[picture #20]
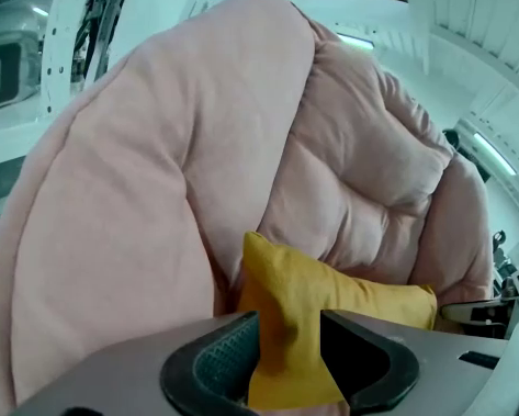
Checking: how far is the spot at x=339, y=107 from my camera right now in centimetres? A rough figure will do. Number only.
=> 19
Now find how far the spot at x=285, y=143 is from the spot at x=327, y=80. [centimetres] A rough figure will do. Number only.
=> 10
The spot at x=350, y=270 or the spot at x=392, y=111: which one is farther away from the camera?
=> spot at x=350, y=270
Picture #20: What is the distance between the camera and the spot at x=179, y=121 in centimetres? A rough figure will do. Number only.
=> 10
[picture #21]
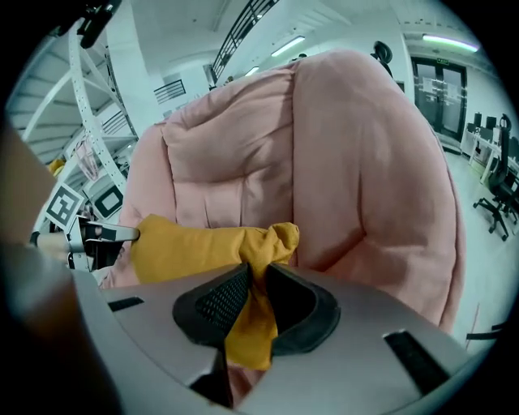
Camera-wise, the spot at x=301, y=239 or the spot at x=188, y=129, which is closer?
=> spot at x=301, y=239
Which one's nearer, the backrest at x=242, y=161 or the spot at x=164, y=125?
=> backrest at x=242, y=161
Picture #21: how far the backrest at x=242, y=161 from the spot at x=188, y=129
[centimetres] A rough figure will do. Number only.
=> 16
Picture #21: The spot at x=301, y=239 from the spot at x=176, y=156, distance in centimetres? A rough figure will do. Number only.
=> 33
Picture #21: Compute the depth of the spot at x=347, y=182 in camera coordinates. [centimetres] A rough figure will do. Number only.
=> 9
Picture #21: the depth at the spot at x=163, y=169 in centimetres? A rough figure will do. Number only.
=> 30
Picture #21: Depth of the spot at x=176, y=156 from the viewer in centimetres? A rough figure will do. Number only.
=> 26
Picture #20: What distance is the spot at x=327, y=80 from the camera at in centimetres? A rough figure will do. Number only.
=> 18
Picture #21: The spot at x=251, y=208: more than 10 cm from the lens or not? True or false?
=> True.
